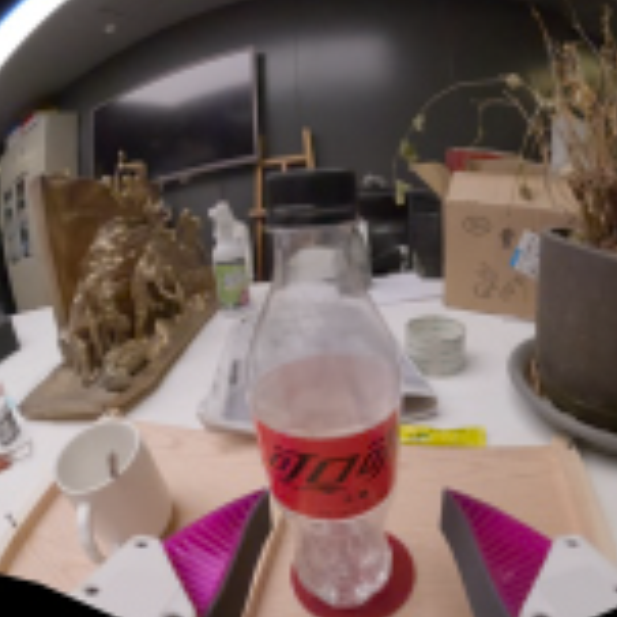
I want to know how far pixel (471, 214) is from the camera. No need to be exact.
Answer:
Somewhere near 59 cm.
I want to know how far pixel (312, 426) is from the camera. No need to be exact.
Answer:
Somewhere near 11 cm.
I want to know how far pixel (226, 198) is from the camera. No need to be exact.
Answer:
Somewhere near 241 cm.
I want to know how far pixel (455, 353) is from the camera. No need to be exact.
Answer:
Somewhere near 43 cm.
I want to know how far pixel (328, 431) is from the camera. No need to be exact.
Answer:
Somewhere near 11 cm.
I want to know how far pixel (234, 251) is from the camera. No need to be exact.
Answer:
Somewhere near 70 cm.
